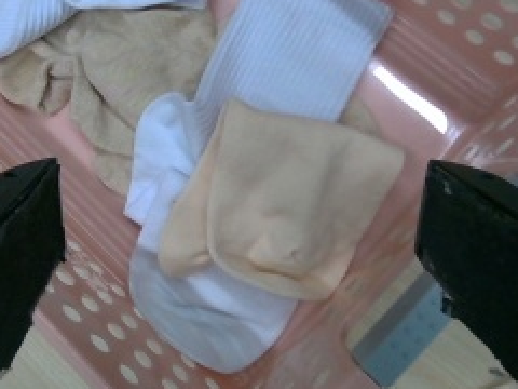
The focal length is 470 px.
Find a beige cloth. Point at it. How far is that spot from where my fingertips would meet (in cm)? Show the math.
Where the fingertips would meet: pixel (234, 182), depth ≈ 11.2 cm
Beige cloth: pixel (273, 212), depth ≈ 19.7 cm
Forward = object depth - fingertip depth = 19.7 - 11.2 = 8.5 cm
Right of the fingertips ≈ 2.3 cm
Down from the fingertips ≈ 1.8 cm
Total distance = √(forward² + right² + down²) = √(8.5² + 2.3² + 1.8²) = 9.0 cm
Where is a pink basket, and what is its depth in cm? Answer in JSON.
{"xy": [508, 78], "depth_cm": 21.0}
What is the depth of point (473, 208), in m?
0.079
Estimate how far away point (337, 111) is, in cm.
21.9
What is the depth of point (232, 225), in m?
0.199
